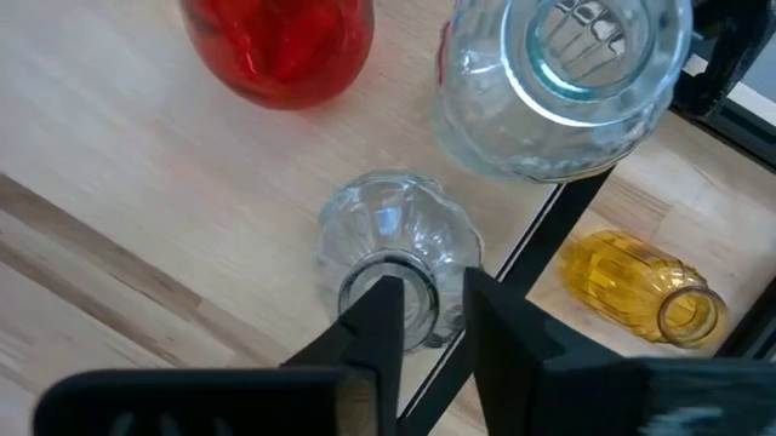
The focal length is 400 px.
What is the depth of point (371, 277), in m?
0.112
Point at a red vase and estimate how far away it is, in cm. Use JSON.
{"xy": [281, 44], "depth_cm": 13.4}
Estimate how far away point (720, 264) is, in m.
0.318
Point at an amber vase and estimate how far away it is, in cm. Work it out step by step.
Location: (643, 291)
Edges: (623, 325), (664, 254)
Size in the image = √((664 − 623)² + (325 − 254)²) = 82 px
Physical size ≈ 5.1 cm
Depth = focal length × physical size / size in the image = 400 × 5.1 / 82 = 24.9 cm
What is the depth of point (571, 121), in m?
0.087
